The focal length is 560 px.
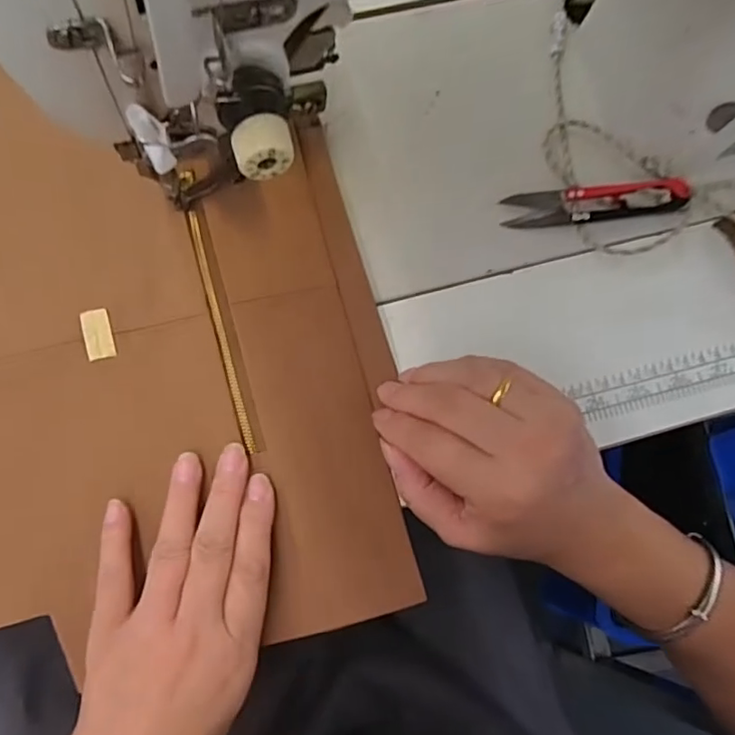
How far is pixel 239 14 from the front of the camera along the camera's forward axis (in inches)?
7.21

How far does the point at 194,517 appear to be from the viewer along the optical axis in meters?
0.266

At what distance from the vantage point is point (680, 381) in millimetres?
343

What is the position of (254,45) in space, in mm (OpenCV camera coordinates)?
(-39, -104, 194)

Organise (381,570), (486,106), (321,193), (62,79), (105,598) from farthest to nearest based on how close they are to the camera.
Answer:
1. (486,106)
2. (321,193)
3. (381,570)
4. (105,598)
5. (62,79)

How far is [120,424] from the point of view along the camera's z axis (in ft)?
0.922

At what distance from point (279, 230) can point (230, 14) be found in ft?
0.469

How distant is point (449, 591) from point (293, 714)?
0.152 meters

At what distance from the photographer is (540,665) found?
19.08 inches

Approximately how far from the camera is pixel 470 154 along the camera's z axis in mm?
362

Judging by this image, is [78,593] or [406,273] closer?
[78,593]

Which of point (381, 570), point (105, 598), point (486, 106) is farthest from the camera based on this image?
point (486, 106)

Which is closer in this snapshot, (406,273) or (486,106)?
(406,273)

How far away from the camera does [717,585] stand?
0.296 meters

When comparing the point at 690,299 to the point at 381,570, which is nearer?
the point at 381,570

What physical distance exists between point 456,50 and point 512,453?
26.4cm

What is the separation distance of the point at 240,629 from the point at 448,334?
0.193 m

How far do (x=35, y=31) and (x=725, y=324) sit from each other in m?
0.361

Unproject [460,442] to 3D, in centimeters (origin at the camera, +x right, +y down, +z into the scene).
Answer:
(4.1, 3.6, 26.3)

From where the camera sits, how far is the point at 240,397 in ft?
0.970

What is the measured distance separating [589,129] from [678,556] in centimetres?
25.1

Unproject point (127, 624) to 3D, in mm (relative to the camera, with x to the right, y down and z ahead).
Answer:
(-111, 119, 238)

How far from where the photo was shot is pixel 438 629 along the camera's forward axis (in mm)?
427
